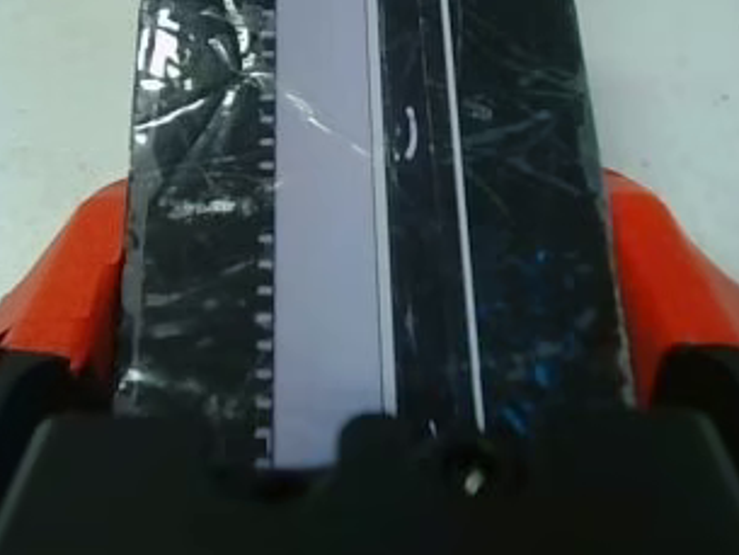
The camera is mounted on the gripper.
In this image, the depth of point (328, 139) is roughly 9 centimeters.
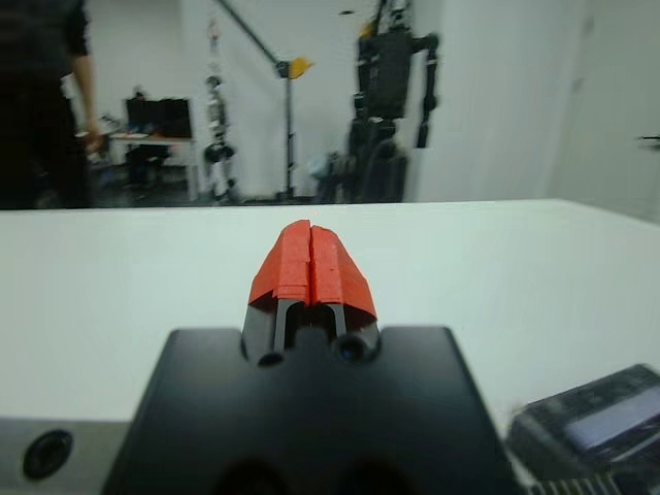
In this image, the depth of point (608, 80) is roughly 217 centimeters.
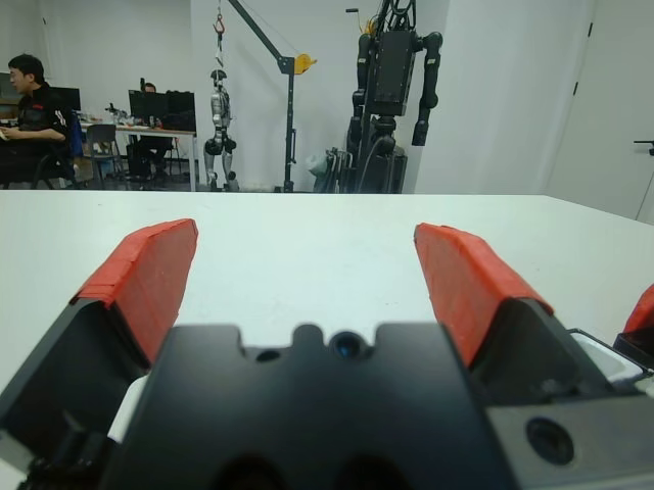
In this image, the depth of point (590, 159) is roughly 234 centimeters.
